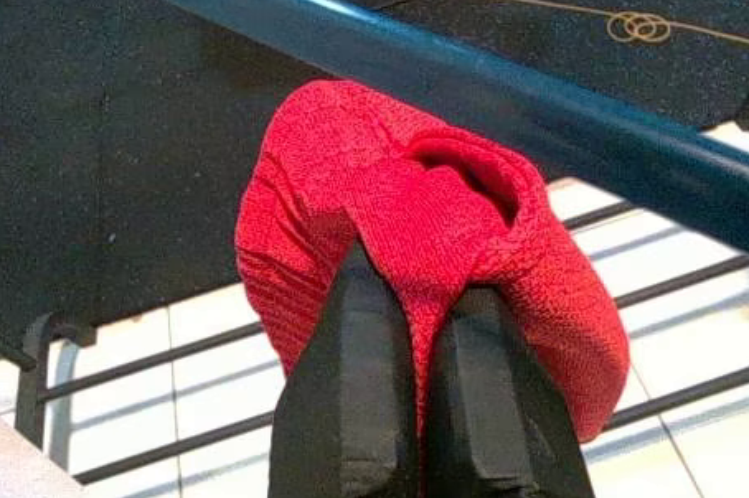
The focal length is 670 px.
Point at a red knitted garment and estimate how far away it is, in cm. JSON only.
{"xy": [446, 206], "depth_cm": 8.2}
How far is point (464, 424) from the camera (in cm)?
6.3
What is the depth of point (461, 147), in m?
0.094
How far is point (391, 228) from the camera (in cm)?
7.9
